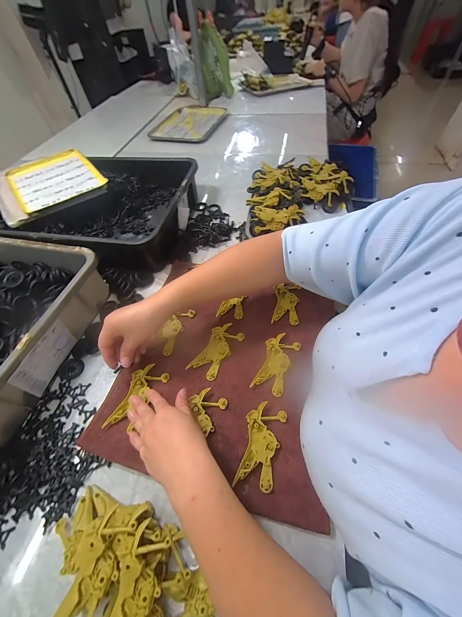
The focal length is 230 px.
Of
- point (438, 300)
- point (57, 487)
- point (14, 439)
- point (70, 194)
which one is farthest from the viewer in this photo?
point (70, 194)

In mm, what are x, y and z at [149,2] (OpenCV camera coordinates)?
(-516, -1930, 1446)

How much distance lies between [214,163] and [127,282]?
0.603 m

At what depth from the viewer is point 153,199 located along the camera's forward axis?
689mm

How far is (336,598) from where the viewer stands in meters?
0.208

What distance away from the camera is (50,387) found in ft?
1.261

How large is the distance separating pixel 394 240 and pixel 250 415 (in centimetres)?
27.8

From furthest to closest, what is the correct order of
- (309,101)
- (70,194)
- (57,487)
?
1. (309,101)
2. (70,194)
3. (57,487)

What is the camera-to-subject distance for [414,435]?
177 millimetres

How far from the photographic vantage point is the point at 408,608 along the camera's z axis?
15.9cm

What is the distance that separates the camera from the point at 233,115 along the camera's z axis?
1117mm

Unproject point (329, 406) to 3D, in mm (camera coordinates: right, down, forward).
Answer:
(110, 109, 256)

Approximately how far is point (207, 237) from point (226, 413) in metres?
0.388

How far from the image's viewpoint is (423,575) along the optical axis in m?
0.150

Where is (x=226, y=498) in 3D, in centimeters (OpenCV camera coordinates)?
(-0.5, 18.3, 22.2)

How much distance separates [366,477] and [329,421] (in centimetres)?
5.8

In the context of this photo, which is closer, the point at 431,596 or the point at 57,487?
the point at 431,596

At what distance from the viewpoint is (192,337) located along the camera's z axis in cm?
42.0

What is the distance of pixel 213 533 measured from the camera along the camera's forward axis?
0.204m

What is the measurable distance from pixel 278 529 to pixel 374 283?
31.4 centimetres

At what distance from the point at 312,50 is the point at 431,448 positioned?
230.3cm

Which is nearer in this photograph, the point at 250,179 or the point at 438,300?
the point at 438,300
